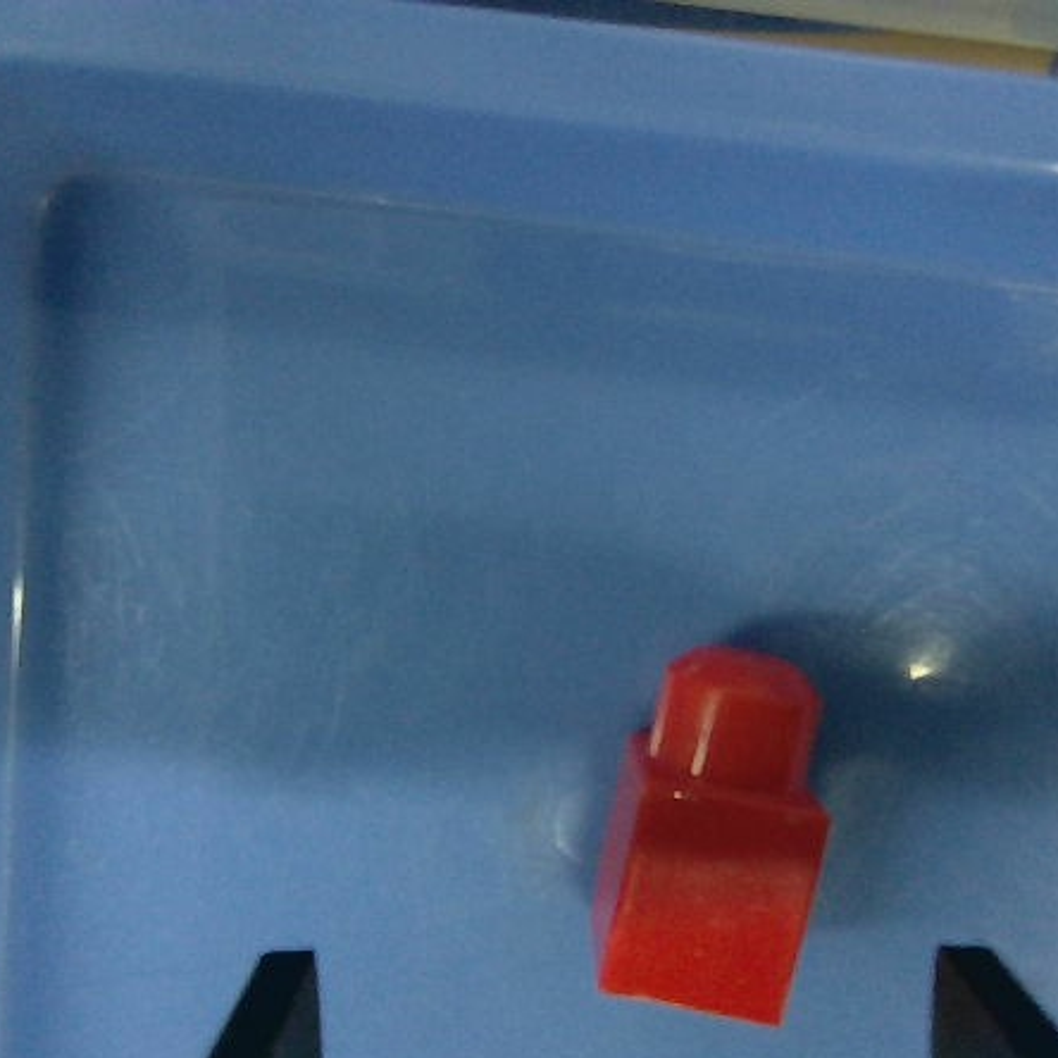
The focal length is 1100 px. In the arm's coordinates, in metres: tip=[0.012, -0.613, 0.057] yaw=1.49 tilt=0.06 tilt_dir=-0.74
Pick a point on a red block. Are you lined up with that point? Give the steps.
Red block: pixel (711, 835)
Where the gripper would land: (626, 903)
Gap right in the picture ~ 0.013 m
Gap up in the picture ~ 0.012 m
Picture right, in the arm's axes = (cos(yaw), sin(yaw)) = (cos(1.49), sin(1.49)) = (0.081, 0.997)
Picture up, in the arm's axes = (-sin(yaw), cos(yaw)) = (-0.997, 0.081)
Move = gap right * picture right + gap up * picture up = 0.013 * (0.081, 0.997) + 0.012 * (-0.997, 0.081) = (-0.011, 0.014) m
Target = tip + move = (0.012, -0.613) + (-0.011, 0.014) = (0.001, -0.599) m
Length of the move = sqrt((-0.011)**2 + 0.014**2) = 0.018 m
Lined up (within 0.02 m)? 0.018 < 0.02, so yes
